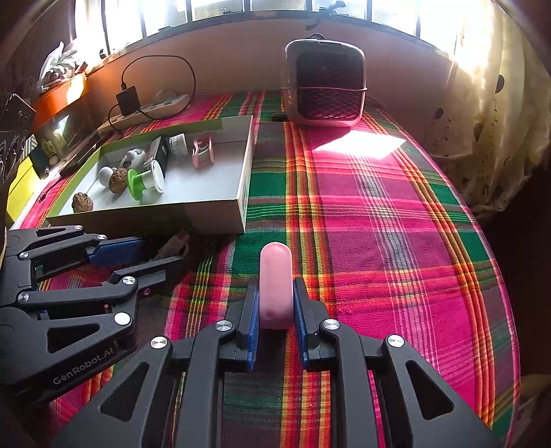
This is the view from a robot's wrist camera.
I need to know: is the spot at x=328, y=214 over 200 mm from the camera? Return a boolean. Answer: false
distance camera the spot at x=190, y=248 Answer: approximately 149 mm
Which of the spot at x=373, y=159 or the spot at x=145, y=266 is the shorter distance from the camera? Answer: the spot at x=145, y=266
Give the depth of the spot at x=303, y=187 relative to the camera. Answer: approximately 188 mm
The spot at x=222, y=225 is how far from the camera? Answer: approximately 148 mm
